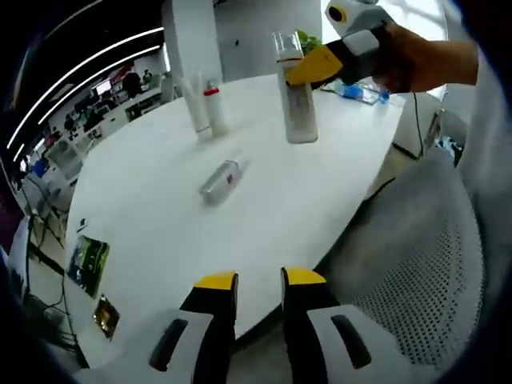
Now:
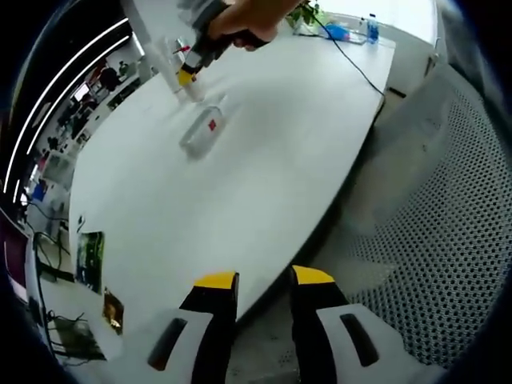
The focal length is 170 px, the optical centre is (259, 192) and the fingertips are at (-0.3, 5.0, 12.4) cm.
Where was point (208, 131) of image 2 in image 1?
[226, 184]
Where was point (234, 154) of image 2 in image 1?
[246, 209]
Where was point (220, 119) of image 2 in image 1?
[237, 174]
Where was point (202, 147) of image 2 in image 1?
[218, 197]
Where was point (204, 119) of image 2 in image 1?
[223, 172]
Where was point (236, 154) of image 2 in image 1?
[247, 210]
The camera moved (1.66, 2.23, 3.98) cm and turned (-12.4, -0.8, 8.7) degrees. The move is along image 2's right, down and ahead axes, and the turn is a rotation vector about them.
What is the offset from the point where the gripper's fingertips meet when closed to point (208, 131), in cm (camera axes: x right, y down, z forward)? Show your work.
Same point in image 1: (226, 184)
Lens distortion: too large to triangulate
Depth by eye ≈ 23.1 cm
Right of the camera ≈ -7.4 cm
Down from the camera ≈ -8.9 cm
From the fingertips = (right, down, depth) - fingertips = (-7.4, -8.9, 23.1) - (-0.3, 5.0, 12.4) = (-7.1, -13.9, 10.7) cm
Between the fingers? no
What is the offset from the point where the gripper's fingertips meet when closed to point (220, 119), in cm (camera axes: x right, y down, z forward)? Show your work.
Same point in image 1: (237, 174)
Lens distortion: too large to triangulate
Depth by eye ≈ 24.7 cm
Right of the camera ≈ -6.1 cm
Down from the camera ≈ -11.5 cm
From the fingertips = (right, down, depth) - fingertips = (-6.1, -11.5, 24.7) - (-0.3, 5.0, 12.4) = (-5.8, -16.5, 12.3) cm
Between the fingers? no
